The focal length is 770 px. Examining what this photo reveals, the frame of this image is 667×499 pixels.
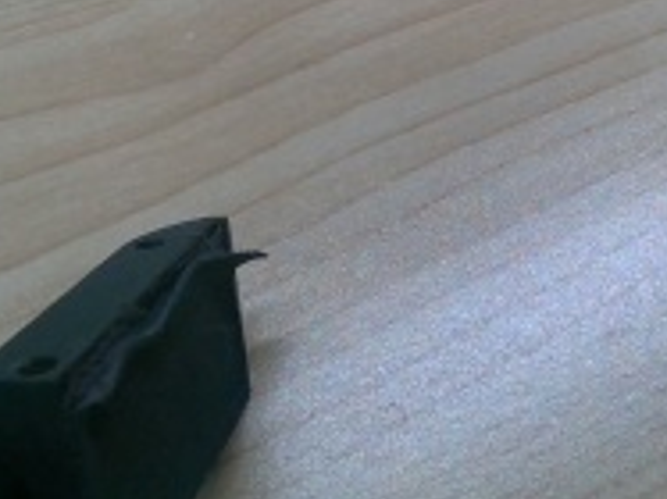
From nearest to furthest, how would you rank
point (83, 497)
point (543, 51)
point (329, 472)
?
1. point (83, 497)
2. point (329, 472)
3. point (543, 51)

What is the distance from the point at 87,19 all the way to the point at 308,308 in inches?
2.53

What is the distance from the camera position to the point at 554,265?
110mm

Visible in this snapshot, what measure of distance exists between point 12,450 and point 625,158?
3.68 inches

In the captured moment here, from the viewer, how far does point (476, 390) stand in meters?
0.102

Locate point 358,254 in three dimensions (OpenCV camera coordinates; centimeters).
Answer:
(0.4, 0.1, 11.3)

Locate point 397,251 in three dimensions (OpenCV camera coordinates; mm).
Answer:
(10, 0, 113)

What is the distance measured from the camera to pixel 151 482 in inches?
3.00

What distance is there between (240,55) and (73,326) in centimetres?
7.1

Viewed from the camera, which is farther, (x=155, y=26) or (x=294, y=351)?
(x=155, y=26)

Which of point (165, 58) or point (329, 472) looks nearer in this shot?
point (329, 472)

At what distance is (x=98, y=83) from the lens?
0.131 metres

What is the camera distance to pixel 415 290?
0.110 meters

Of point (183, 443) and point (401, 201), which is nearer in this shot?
point (183, 443)

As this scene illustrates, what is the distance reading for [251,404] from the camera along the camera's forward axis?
0.104 metres

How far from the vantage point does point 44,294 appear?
114 mm

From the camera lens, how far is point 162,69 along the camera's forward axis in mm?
132

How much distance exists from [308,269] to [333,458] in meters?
0.027

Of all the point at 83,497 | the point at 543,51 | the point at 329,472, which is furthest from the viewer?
the point at 543,51

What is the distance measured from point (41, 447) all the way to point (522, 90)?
91 mm

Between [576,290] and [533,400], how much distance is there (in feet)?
0.060

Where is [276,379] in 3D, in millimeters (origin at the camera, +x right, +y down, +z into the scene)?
(-7, 17, 106)

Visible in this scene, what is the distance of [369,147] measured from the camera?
0.402 feet
